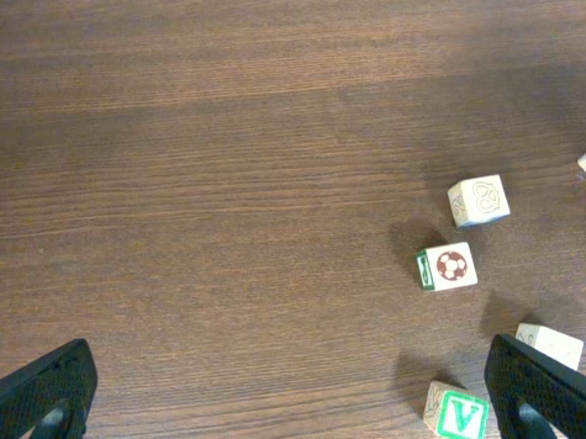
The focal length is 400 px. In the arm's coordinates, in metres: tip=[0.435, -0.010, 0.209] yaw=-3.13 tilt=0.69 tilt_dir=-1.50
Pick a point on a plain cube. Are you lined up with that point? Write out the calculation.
Plain cube: pixel (478, 197)
Where the gripper would land, going straight down: (305, 327)
Gap right in the picture: about 0.125 m
Gap up in the picture: about 0.093 m
Picture right, in the arm's axes = (cos(yaw), sin(yaw)) = (cos(-3.13), sin(-3.13)) = (-1.000, -0.012)
Picture up, in the arm's axes = (-sin(yaw), cos(yaw)) = (0.012, -1.000)
Move = gap right * picture right + gap up * picture up = 0.125 * (-1.000, -0.012) + 0.093 * (0.012, -1.000) = (-0.124, -0.095) m
Target = tip + move = (0.435, -0.010) + (-0.124, -0.095) = (0.311, -0.105) m
Length of the move = sqrt((-0.124)^2 + (-0.095)^2) = 0.156 m
Lined up (within 0.02 m)? 0.156 >= 0.02, so no
